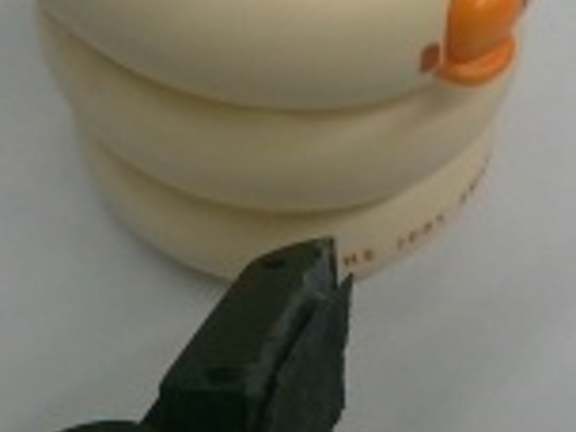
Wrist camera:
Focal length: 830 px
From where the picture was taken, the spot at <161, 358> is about 202 mm away.
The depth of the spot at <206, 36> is 134 mm.
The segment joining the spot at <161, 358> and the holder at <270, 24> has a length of 98 mm.
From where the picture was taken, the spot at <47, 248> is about 218 mm away.
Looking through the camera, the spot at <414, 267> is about 213 mm away.
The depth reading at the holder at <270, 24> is 131 mm.
